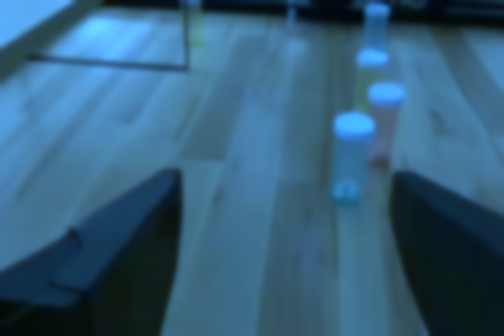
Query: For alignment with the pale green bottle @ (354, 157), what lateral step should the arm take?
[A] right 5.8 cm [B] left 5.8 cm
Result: [A]
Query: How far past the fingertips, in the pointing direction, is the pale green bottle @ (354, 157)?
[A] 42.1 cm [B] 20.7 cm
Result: [B]
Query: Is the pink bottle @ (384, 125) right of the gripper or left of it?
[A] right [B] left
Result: [A]
